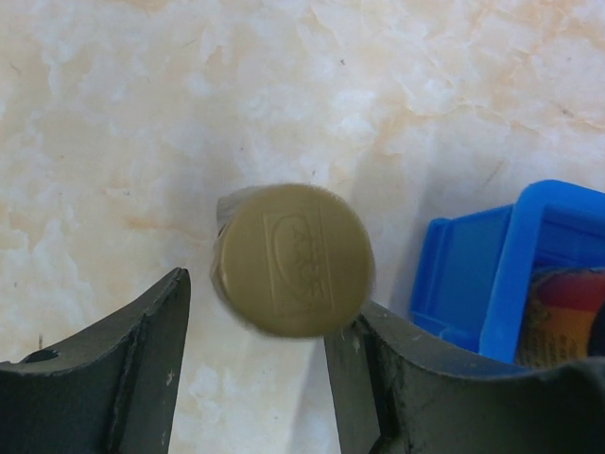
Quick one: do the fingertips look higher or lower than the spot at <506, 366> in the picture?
higher
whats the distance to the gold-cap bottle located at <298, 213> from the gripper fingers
~7.4 cm
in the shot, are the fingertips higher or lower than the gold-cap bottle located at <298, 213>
lower
